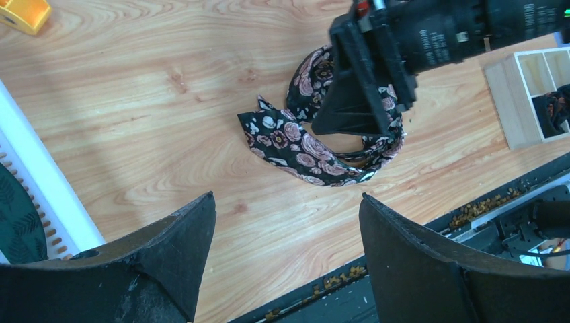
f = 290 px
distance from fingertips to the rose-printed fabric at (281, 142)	0.186 meters.
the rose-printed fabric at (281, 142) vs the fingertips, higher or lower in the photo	Higher.
